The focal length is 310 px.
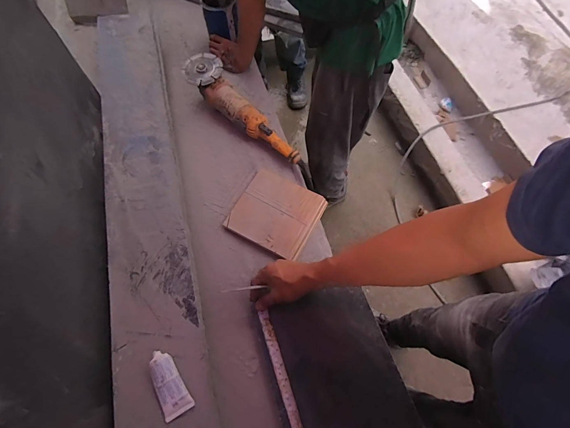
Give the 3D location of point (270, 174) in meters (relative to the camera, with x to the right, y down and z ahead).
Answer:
(-0.034, -0.094, 0.747)

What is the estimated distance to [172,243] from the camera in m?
0.61

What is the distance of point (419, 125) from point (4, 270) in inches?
66.50

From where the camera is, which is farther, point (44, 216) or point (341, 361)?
point (341, 361)

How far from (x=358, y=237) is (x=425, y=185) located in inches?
18.40

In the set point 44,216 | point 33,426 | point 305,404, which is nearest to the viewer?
point 33,426

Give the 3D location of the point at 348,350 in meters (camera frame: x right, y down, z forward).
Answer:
(0.120, 0.256, 0.589)

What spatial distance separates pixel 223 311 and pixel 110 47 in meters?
0.80

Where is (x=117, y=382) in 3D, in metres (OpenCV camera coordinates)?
(-0.265, 0.267, 0.498)

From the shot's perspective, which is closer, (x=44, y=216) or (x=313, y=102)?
(x=44, y=216)

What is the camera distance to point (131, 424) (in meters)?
0.47

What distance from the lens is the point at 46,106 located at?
0.57 m

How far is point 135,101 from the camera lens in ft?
2.59

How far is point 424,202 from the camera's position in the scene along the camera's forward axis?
1.60m

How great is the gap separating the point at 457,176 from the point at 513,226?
4.359ft

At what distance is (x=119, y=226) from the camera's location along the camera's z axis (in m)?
0.62

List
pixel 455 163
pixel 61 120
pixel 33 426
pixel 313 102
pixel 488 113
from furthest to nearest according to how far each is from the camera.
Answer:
pixel 488 113 > pixel 455 163 > pixel 313 102 > pixel 61 120 > pixel 33 426

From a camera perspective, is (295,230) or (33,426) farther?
(295,230)

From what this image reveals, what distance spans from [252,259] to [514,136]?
5.294 ft

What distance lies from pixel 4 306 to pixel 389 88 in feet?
5.99

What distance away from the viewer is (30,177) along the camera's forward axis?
46.6 centimetres

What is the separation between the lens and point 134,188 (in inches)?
25.94

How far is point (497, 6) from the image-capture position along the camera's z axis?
215.7 centimetres
